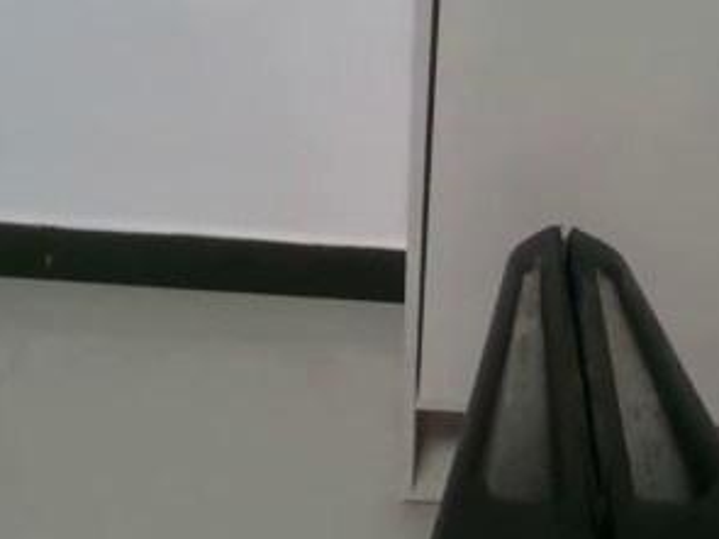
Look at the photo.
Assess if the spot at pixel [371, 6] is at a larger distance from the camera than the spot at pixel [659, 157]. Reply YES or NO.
YES
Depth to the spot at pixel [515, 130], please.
417 mm
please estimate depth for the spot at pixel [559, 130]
415 mm
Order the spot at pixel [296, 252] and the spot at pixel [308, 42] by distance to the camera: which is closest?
the spot at pixel [308, 42]
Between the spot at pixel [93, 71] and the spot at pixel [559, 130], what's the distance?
474 mm
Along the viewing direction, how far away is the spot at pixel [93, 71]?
741 mm
